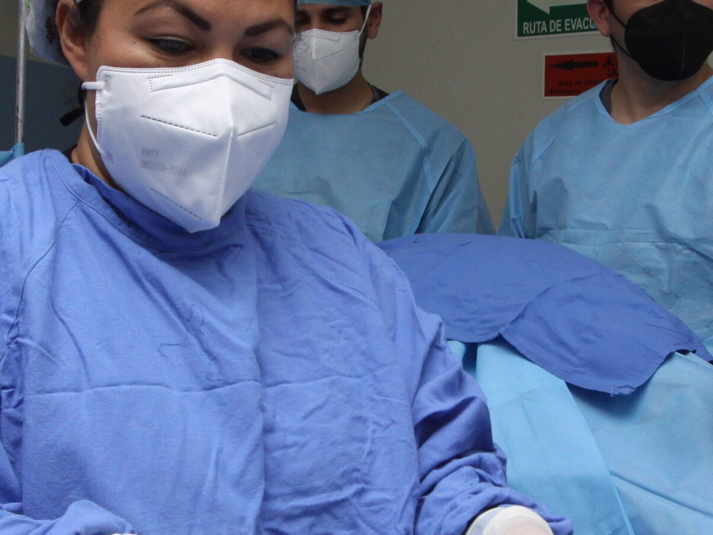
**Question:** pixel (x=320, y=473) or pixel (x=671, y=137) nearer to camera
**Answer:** pixel (x=320, y=473)

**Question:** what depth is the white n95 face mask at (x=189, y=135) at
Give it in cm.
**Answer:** 131

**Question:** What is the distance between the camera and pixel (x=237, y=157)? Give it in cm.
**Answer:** 134

